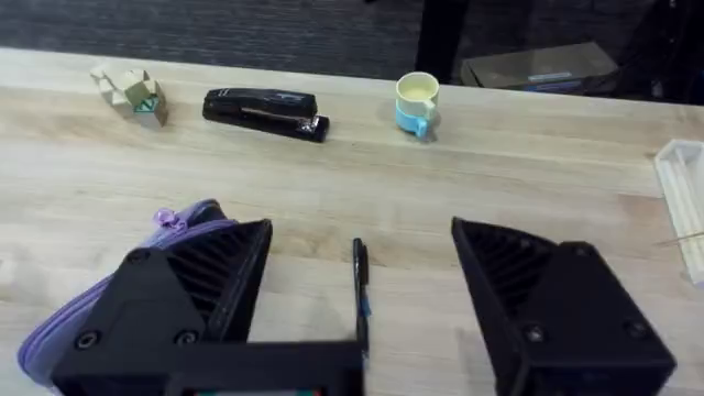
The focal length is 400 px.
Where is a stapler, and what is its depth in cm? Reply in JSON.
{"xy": [277, 111], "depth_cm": 54.2}
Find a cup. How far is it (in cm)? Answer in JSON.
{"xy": [416, 86], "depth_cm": 54.0}
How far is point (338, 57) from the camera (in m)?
2.02
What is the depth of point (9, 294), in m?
0.45
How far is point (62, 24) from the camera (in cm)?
219.6
